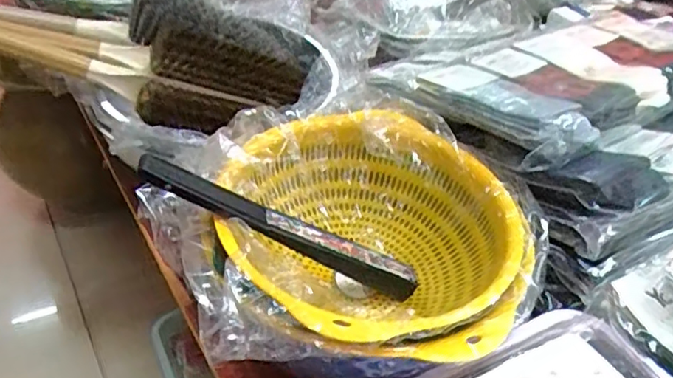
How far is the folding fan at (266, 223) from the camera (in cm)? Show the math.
Edge pixels: (138, 161), (416, 289)
Physical span ≈ 25.3 cm
Apparent span = √((416 − 138)² + (289 − 161)²) = 306 px
Focal length ≈ 590 px
Distance from the camera = focal length × physical span ÷ apparent span = 590 × 25.3 ÷ 306 = 48.8 cm
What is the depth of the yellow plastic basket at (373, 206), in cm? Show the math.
Edge pixels: (216, 235), (530, 235)
Physical span ≈ 27.5 cm
Apparent span = 530 − 216 = 314 px
Distance from the camera = focal length × physical span ÷ apparent span = 590 × 27.5 ÷ 314 = 51.7 cm
